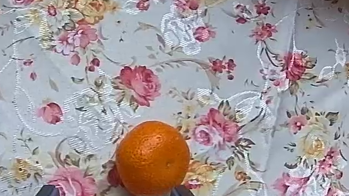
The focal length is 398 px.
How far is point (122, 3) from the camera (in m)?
0.25
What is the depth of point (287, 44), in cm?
25.0
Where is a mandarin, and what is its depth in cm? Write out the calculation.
Pixel: (152, 159)
Opposite edges: (115, 159), (191, 159)
Size in the image = 191 - 115 = 76 px
Actual size ≈ 3.9 cm
Depth = focal length · actual size / size in the image = 398 · 3.9 / 76 = 20.4 cm
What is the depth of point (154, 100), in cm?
23.3
